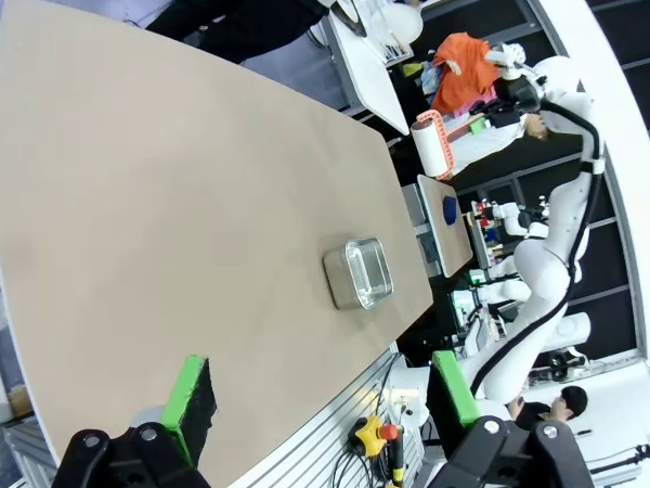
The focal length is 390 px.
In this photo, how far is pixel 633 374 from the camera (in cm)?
339.2

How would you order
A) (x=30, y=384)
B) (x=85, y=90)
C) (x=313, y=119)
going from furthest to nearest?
(x=313, y=119) > (x=85, y=90) > (x=30, y=384)

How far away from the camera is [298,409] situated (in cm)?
52.6

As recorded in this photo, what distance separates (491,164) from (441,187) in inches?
81.51

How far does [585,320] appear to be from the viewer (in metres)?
3.900

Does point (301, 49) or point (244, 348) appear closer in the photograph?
point (244, 348)

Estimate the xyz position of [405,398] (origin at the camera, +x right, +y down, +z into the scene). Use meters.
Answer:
(0.240, 0.452, 1.083)

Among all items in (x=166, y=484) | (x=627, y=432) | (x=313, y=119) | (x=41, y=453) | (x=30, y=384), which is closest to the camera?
(x=166, y=484)

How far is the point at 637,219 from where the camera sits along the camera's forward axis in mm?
3247

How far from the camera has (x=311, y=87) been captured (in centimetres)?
291.9

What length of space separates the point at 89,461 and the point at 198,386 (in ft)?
0.164

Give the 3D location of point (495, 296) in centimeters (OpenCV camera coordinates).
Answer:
(95.3, 28.8, 204.6)

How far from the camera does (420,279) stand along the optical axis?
1.209 metres

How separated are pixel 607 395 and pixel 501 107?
4.257 meters

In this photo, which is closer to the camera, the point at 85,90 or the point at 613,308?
the point at 85,90

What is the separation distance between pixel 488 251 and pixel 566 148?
59.41 inches

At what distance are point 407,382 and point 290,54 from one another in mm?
2533

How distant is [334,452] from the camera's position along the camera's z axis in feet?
2.642

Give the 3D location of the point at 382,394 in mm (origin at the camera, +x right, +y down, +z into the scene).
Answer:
(170, 434, 1079)

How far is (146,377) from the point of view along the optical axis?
341mm

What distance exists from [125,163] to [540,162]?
4516 millimetres

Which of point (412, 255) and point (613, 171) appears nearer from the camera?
point (412, 255)

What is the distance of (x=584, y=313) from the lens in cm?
393.2
